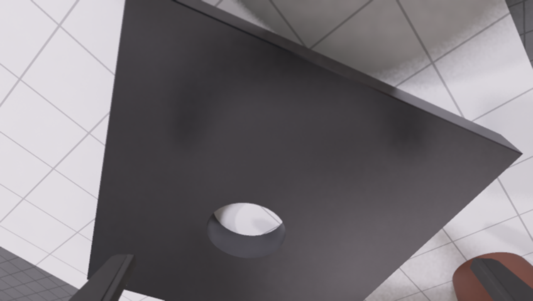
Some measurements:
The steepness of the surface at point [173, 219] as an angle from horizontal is 0 deg.
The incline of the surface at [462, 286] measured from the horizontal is 83 deg.
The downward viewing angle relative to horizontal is 57 deg.
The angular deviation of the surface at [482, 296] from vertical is 2 deg.
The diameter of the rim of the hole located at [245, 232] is 37 millimeters.
